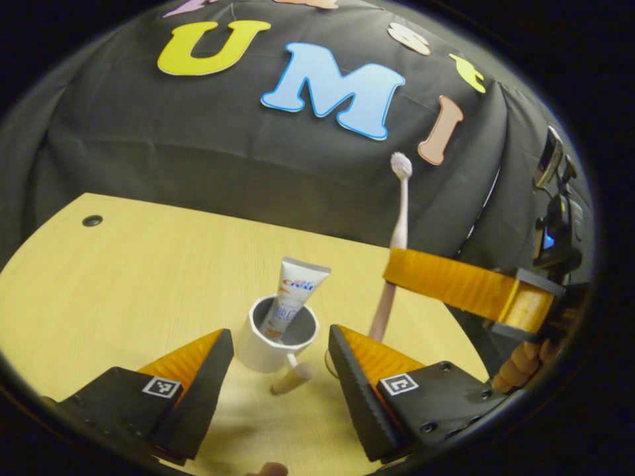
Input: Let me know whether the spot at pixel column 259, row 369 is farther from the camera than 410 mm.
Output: no
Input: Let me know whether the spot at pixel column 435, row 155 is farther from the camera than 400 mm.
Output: yes
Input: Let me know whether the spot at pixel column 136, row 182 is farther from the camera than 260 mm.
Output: yes
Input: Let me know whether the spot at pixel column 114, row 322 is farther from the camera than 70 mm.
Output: yes
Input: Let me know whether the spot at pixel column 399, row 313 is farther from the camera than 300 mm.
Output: yes
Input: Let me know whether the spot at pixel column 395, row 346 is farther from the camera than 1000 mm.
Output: no
